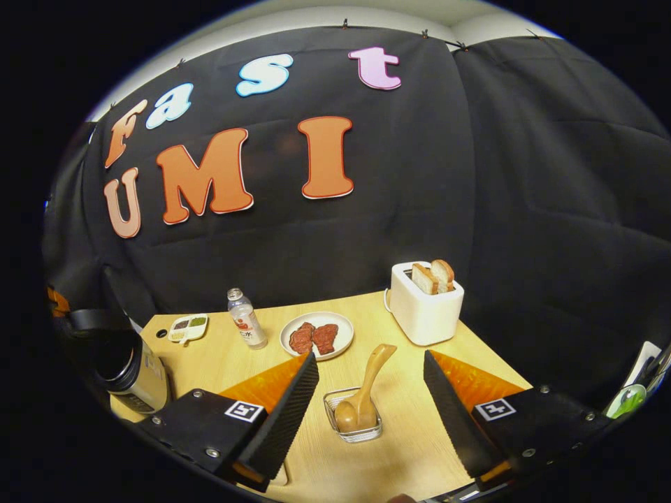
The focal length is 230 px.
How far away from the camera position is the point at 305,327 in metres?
0.60

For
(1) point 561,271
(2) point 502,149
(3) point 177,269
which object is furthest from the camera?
(3) point 177,269

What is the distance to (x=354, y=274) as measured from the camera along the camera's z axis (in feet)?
2.65

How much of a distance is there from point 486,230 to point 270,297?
0.86 metres

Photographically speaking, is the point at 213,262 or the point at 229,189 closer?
the point at 229,189

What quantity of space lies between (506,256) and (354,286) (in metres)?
0.58

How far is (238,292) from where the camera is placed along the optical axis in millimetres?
511

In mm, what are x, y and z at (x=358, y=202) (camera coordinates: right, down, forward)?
(74, -182, 721)

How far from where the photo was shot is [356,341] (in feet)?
1.76

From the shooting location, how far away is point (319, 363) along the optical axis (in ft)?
1.55

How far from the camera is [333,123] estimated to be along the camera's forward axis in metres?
0.61

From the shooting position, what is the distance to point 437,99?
0.59 m

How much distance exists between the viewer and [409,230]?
0.78m

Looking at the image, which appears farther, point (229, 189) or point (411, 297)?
point (229, 189)

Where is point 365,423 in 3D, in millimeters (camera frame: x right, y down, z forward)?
(28, 265, 219)

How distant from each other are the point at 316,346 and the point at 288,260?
35.2 centimetres

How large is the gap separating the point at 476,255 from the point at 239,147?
0.98 m

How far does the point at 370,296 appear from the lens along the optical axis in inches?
29.94

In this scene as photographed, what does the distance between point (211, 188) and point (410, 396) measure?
2.720 feet

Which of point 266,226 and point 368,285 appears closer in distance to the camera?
point 266,226

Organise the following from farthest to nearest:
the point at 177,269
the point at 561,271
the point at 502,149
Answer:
the point at 177,269, the point at 502,149, the point at 561,271

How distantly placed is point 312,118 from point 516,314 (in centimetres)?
103.5

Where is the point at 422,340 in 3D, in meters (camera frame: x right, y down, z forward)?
(0.198, 0.238, 0.459)
